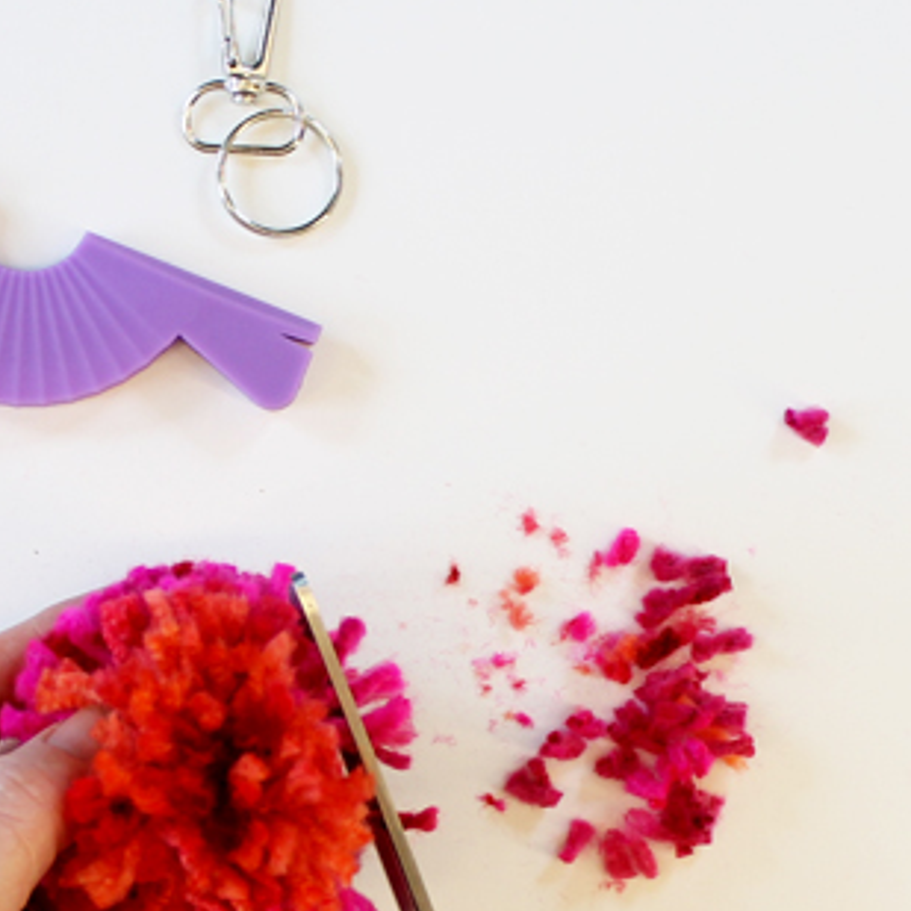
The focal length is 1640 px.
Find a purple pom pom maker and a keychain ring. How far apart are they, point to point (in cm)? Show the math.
Purple pom pom maker: pixel (36, 308), depth ≈ 37.6 cm
Keychain ring: pixel (278, 151), depth ≈ 38.6 cm
Gap in the image plane ≈ 6.6 cm
Depth gap = 38.6 - 37.6 = 1.0 cm
Straight-line distance = √(gap in the image plane² + depth gap²) = √(6.6² + 1.0²) = 6.7 cm
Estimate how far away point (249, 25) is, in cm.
38.6
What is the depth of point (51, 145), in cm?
38.4
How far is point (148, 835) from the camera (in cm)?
30.5
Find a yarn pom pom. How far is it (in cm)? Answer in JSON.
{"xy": [207, 773], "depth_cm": 31.2}
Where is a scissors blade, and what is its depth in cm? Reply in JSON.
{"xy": [405, 868], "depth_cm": 32.7}
